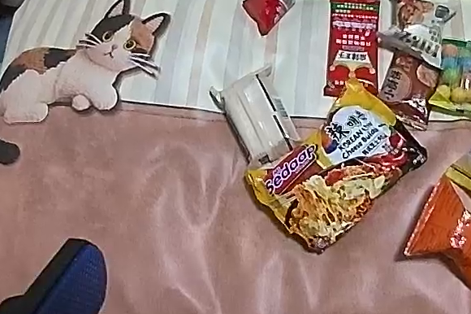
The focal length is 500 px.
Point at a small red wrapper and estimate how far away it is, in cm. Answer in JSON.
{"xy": [267, 3], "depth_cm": 55.7}
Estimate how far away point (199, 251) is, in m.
0.461
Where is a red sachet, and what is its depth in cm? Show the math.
Position in the image: (352, 44)
Endpoints: (328, 44), (379, 47)
Size in pixels = sqrt((379 - 328)^2 + (47 - 44)^2) = 51 px
True size ≈ 5.5 cm
Distance = focal length * true size / size in pixels = 500 * 5.5 / 51 = 53.9 cm
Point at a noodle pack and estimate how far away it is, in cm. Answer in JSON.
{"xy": [336, 186], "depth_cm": 47.3}
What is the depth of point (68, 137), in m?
0.519
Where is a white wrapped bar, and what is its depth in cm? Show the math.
Position in the image: (255, 113)
Endpoints: (233, 130), (284, 108)
Size in pixels = sqrt((284 - 233)^2 + (130 - 108)^2) = 56 px
True size ≈ 5.8 cm
Distance = focal length * true size / size in pixels = 500 * 5.8 / 56 = 51.8 cm
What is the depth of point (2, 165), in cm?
51.4
